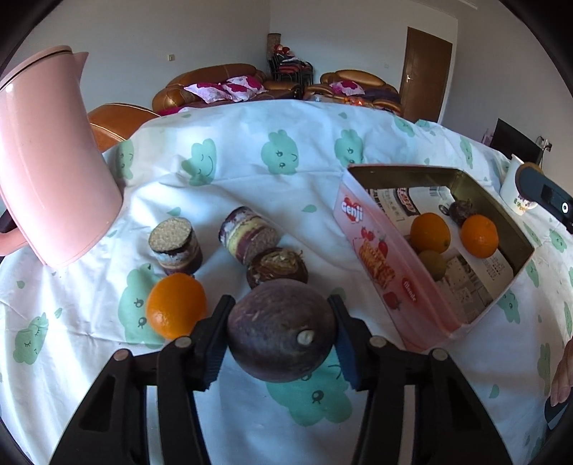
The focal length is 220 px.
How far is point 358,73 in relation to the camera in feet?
9.119

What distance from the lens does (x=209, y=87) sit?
178.1cm

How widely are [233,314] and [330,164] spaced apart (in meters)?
0.225

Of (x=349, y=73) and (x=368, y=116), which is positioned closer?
(x=368, y=116)

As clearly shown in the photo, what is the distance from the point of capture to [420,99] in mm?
2855

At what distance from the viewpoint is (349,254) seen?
0.167 m

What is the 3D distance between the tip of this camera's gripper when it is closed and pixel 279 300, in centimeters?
4.5

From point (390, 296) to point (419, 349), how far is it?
4.2cm

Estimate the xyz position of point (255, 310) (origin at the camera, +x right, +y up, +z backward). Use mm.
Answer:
(-10, -27, -86)

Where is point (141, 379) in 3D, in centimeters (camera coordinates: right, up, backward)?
(-5.3, -5.2, -6.0)

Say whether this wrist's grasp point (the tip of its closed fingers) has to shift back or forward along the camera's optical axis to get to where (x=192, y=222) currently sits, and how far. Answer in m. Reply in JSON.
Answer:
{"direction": "forward", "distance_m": 0.053}

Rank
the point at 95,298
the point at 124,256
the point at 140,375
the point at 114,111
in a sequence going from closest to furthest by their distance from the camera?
the point at 140,375 < the point at 95,298 < the point at 124,256 < the point at 114,111

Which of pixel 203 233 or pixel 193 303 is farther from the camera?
pixel 203 233

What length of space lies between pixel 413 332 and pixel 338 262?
7.5 centimetres

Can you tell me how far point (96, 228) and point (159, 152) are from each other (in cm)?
11.8

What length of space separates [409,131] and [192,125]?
31.2 cm

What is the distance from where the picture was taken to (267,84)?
9.061ft

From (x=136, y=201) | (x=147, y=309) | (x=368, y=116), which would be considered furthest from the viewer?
(x=368, y=116)

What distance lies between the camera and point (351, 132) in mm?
254

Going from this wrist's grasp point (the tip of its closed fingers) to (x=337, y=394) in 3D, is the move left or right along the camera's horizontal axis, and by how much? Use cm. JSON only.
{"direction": "right", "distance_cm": 3.2}

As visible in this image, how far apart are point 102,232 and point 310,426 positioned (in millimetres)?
249

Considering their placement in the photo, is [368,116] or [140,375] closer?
[140,375]

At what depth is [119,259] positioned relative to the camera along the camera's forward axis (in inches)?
5.96

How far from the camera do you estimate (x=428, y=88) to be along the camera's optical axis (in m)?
2.623

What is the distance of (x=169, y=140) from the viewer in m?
0.222

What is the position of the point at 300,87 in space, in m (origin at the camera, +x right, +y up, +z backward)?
(0.345, 2.647, -2.995)

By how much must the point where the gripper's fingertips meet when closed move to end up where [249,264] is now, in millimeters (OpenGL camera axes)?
(-19, 22, -9)
